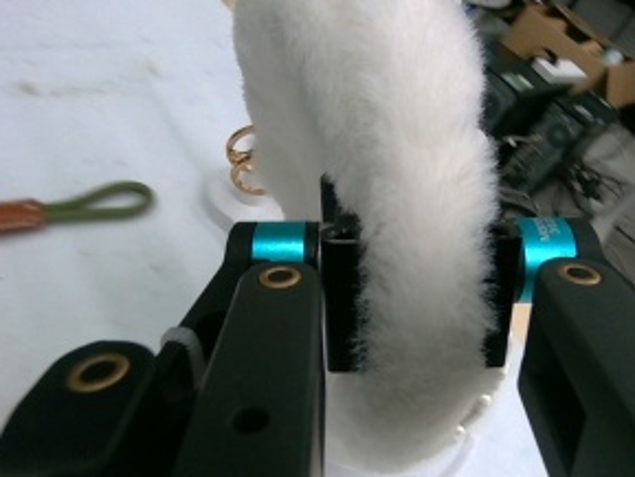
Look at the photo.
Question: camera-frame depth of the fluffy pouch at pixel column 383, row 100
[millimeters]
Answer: That's 91 millimeters.

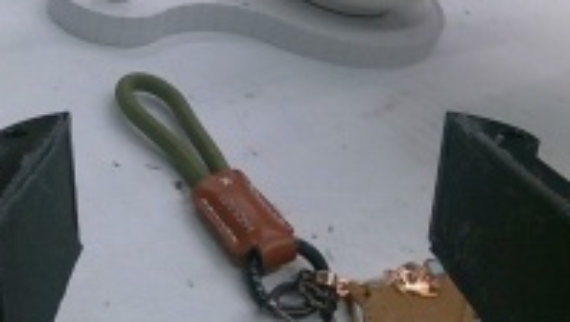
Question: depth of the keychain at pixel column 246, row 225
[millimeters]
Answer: That's 206 millimeters.

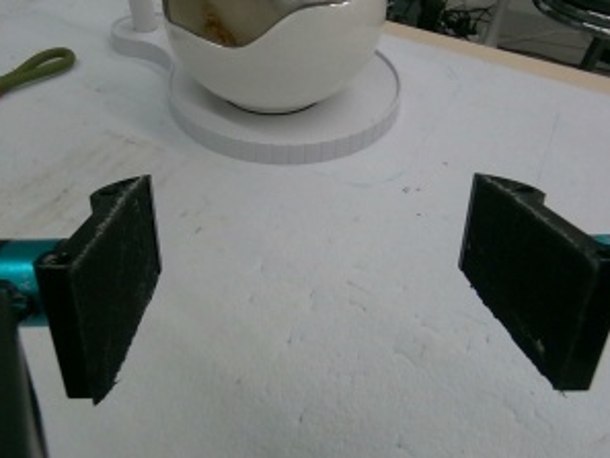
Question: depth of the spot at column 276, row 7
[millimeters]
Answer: That's 230 millimeters.

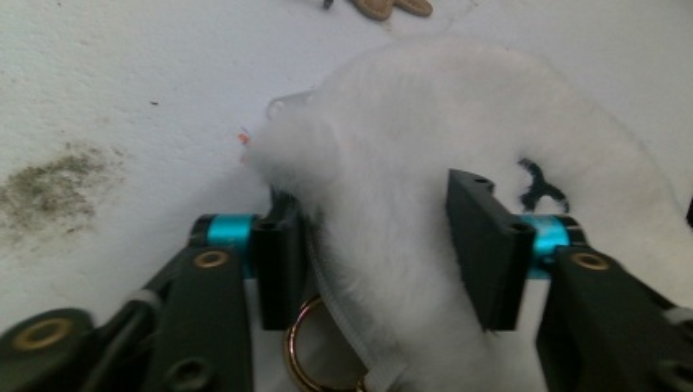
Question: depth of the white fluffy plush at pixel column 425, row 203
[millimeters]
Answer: That's 107 millimeters.

